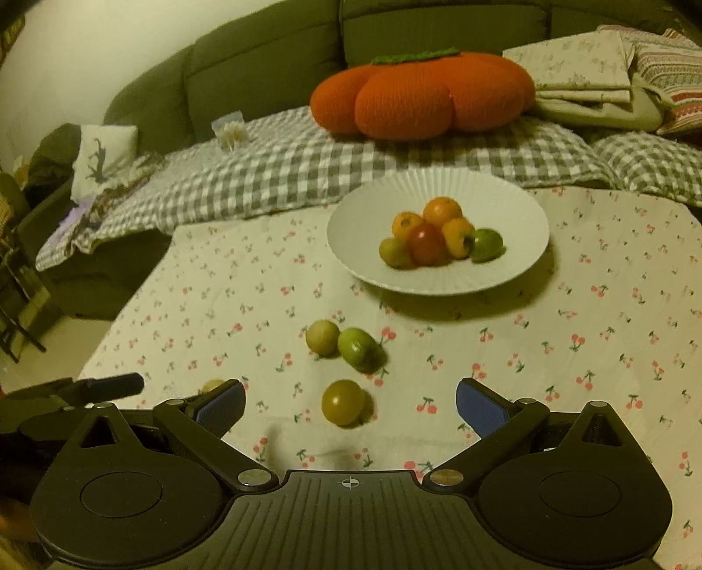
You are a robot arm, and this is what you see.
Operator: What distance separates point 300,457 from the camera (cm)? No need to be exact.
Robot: Approximately 20 centimetres.
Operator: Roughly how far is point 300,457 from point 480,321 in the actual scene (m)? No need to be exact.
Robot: Approximately 0.17 metres.
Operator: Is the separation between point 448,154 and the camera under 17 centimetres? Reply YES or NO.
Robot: NO.
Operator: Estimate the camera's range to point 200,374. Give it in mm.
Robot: Approximately 275 millimetres.
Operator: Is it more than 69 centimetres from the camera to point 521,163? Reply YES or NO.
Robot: NO.
